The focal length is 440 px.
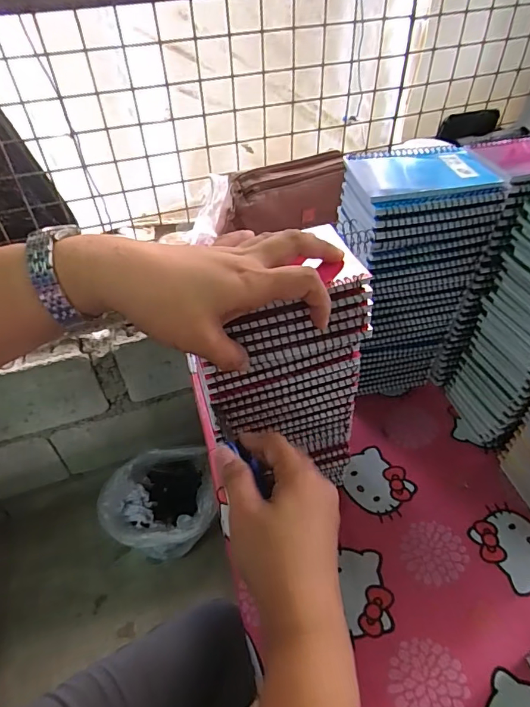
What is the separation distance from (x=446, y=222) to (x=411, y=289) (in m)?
0.08

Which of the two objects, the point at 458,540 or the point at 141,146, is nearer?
the point at 458,540

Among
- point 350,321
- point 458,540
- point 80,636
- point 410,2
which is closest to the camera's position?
point 350,321

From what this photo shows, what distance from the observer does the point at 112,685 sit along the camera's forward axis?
18.57 inches

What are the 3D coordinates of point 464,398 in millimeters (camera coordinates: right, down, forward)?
(250, 56, 554)

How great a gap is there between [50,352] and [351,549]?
0.77 metres

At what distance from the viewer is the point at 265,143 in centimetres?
84.0

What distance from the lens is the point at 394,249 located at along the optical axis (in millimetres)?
429

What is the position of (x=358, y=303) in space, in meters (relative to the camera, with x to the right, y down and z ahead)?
(0.068, -0.037, 0.323)

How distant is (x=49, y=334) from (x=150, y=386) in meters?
0.83

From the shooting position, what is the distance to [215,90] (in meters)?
0.75

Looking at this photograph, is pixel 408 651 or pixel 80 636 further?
pixel 80 636

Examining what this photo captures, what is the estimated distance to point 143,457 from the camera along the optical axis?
1111 mm

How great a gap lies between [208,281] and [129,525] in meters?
0.99

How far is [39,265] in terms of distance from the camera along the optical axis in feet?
0.81

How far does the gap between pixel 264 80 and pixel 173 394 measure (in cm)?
71.4

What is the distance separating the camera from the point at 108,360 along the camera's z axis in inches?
38.92

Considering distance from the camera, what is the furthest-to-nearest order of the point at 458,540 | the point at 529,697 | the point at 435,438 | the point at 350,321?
1. the point at 435,438
2. the point at 458,540
3. the point at 529,697
4. the point at 350,321

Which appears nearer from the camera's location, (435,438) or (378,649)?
(378,649)

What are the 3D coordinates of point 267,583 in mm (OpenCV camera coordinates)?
(1, 132, 255)

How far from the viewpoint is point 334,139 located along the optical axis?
2.842ft

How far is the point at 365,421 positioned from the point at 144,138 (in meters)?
0.60

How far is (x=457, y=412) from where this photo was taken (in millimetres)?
577
